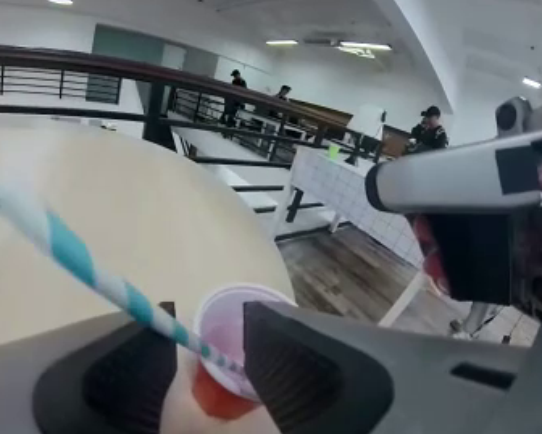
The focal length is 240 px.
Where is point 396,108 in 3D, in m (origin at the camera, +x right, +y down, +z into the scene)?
(3.061, -2.450, 5.378)

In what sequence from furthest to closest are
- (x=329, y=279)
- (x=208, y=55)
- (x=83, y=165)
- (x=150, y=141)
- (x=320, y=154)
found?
(x=208, y=55) > (x=329, y=279) > (x=320, y=154) > (x=150, y=141) > (x=83, y=165)

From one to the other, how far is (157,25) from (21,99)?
12.691 ft

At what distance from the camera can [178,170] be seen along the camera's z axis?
0.51 m

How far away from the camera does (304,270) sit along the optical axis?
1709 millimetres

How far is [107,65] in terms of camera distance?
66.6 cm

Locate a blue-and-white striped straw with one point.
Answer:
(78,258)

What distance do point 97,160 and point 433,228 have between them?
0.54 meters

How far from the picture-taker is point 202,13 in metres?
5.19

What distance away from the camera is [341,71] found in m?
5.75

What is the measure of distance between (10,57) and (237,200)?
92.4 cm

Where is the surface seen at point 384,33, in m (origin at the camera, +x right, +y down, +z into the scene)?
(2.680, -3.833, 4.401)

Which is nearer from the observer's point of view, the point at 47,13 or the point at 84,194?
the point at 84,194

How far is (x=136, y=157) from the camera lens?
1.628 ft

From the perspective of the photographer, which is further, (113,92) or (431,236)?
(113,92)

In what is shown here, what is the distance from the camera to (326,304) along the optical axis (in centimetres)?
149.1

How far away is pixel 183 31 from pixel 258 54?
2.67 m

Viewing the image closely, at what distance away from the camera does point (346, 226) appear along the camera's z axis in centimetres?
268.2

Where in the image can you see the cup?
(229, 349)
